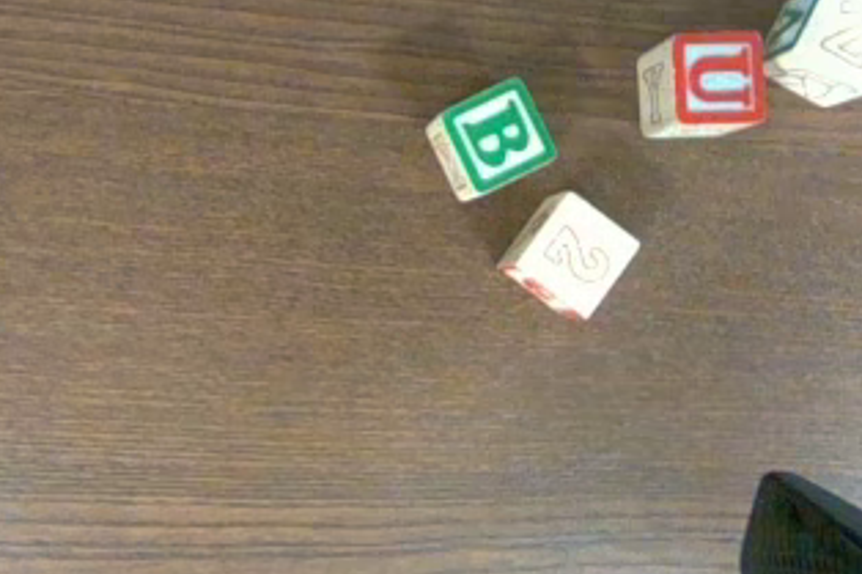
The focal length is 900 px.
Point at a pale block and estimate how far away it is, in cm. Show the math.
Position in the image: (566, 262)
Edge pixels: (527, 223), (611, 286)
Apparent size = √((611 − 527)² + (286 − 223)²) = 105 px
Physical size ≈ 3.3 cm
Distance from the camera = focal length × physical size ÷ apparent size = 900 × 3.3 ÷ 105 = 28.3 cm
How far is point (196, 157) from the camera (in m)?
0.319
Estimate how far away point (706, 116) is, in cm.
29.1
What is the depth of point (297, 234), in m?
0.317
